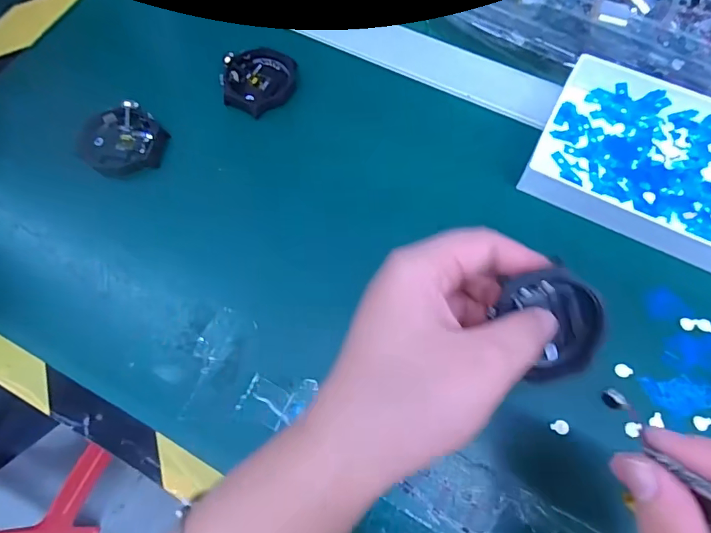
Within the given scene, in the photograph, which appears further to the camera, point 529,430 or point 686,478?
point 529,430

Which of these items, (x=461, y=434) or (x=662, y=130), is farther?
(x=662, y=130)

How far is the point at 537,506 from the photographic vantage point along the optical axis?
8.83 inches

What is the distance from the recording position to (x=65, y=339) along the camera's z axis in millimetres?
276

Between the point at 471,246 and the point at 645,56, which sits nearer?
the point at 471,246

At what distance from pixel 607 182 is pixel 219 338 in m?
0.261

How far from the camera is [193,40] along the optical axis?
41.2 cm

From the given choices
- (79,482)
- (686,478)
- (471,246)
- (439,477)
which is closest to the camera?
(686,478)

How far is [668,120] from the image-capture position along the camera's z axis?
0.298 meters

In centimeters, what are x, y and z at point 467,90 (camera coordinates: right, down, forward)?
(8.0, -12.6, 31.9)

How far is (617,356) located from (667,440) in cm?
11.6

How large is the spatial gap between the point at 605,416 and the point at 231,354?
206 millimetres

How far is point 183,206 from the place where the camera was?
0.404 metres

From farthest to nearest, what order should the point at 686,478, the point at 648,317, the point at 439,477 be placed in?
1. the point at 648,317
2. the point at 439,477
3. the point at 686,478

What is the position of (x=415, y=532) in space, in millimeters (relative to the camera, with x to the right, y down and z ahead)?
(29, 131, 219)

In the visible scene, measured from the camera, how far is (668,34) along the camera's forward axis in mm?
286

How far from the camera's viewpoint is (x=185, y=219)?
0.399 metres

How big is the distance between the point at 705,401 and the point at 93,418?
0.330m

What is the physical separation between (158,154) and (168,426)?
17.4cm

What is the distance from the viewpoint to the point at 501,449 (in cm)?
23.5

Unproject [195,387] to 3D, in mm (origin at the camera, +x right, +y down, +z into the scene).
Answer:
(-88, 67, 245)

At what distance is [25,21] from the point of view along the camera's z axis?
352 mm

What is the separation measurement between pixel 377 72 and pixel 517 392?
239 mm
